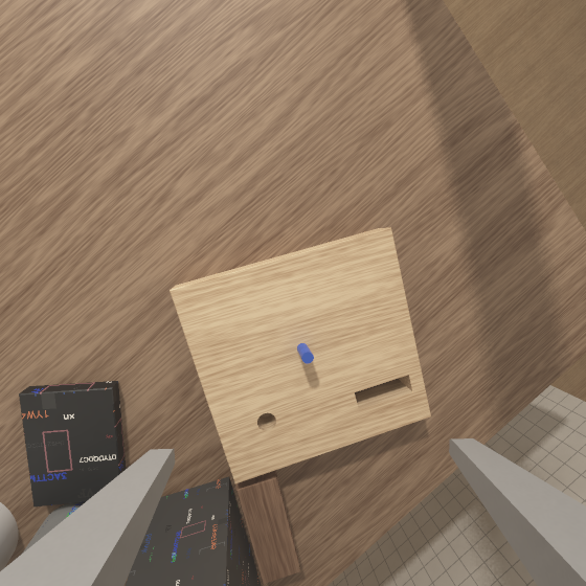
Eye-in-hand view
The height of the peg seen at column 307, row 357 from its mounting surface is 0.9 inches.
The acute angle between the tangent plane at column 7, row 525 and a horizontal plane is 85°.
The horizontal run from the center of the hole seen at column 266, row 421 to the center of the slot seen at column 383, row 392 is 4.1 inches.
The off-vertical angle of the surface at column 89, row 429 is 90°.
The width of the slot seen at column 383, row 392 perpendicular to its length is 0.7 inches.
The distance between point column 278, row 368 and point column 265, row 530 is 6.1 inches.
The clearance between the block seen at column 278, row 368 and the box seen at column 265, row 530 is 0.4 inches.
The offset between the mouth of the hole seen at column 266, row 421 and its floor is 1.0 inches.
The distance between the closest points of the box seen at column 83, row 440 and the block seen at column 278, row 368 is 2.8 inches.
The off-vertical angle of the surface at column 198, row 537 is 0°.
